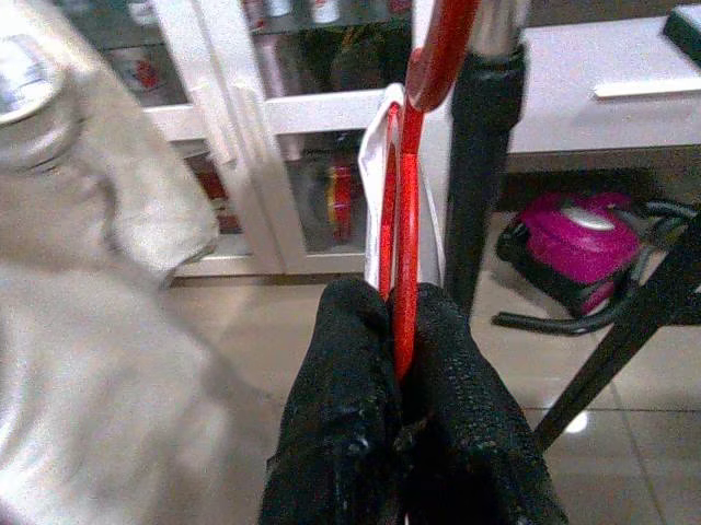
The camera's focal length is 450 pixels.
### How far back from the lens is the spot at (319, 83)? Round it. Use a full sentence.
The spot at (319, 83) lies at roughly 76cm from the camera.

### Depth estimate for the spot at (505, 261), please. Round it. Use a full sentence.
The scene depth at the spot at (505, 261) is 106cm.

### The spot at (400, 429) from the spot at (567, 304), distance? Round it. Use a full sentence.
Measured point to point, the spot at (400, 429) and the spot at (567, 304) are 98cm apart.

